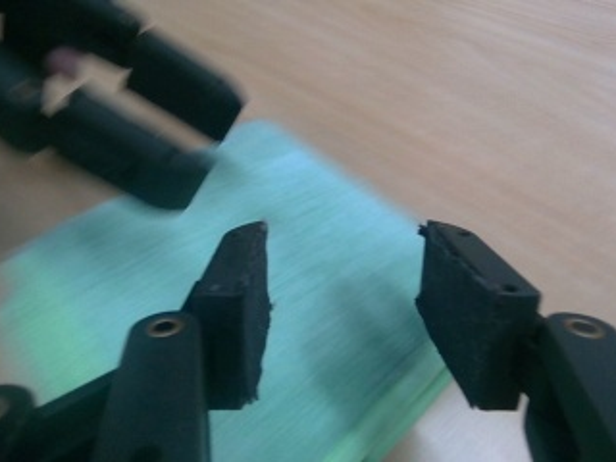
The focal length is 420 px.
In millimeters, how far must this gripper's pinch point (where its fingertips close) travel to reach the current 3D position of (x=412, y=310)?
26

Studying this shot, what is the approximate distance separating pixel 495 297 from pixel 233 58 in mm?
244

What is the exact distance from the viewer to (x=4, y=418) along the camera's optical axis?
0.053 meters

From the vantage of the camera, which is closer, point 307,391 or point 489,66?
point 307,391

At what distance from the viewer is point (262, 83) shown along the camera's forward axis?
248 mm

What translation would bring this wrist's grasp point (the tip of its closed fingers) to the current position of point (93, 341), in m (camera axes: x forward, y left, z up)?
(0.000, 0.067, -0.022)

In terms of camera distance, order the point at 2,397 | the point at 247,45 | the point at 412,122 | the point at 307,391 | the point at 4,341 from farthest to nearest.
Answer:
the point at 247,45
the point at 412,122
the point at 4,341
the point at 307,391
the point at 2,397

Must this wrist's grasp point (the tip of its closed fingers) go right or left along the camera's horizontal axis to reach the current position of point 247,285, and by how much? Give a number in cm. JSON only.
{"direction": "left", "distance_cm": 2.0}

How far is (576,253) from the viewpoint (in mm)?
162

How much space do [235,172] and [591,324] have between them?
13.5cm

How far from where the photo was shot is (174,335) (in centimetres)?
6.6

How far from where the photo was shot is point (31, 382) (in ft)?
0.466

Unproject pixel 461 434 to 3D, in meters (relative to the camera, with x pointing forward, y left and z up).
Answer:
(0.125, -0.046, -0.061)

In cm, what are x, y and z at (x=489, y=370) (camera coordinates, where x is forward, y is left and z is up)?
(7.4, -3.3, -2.5)

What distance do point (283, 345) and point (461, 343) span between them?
4.6 cm

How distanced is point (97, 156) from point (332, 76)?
174mm

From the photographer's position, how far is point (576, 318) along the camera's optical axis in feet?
0.227

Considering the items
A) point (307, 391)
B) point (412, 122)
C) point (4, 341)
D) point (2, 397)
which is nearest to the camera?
point (2, 397)

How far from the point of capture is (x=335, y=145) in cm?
20.9

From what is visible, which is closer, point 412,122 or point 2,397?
point 2,397

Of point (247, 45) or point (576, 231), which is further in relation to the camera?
point (247, 45)

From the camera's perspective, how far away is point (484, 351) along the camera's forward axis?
2.92 inches

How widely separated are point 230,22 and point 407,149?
179mm

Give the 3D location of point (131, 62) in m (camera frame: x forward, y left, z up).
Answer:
(0.144, 0.061, 0.058)

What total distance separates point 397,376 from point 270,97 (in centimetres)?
18.2

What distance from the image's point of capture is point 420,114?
0.724 feet

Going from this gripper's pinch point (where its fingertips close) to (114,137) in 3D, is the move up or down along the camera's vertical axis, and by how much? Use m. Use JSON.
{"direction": "up", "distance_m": 0.032}
